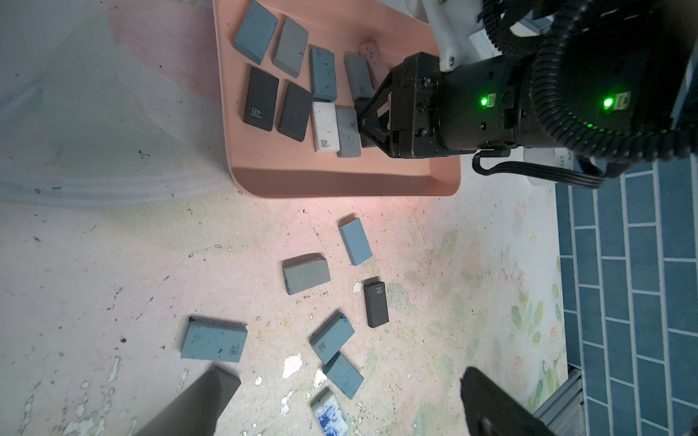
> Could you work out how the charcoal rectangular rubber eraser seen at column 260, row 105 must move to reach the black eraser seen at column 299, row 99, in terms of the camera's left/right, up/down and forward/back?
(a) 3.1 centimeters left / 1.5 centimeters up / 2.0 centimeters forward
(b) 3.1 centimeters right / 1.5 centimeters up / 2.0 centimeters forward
(b) 3.1 centimeters right / 1.5 centimeters up / 2.0 centimeters forward
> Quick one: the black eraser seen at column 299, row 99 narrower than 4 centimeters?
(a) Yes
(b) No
(a) Yes
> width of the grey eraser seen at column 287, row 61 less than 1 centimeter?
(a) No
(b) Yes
(a) No
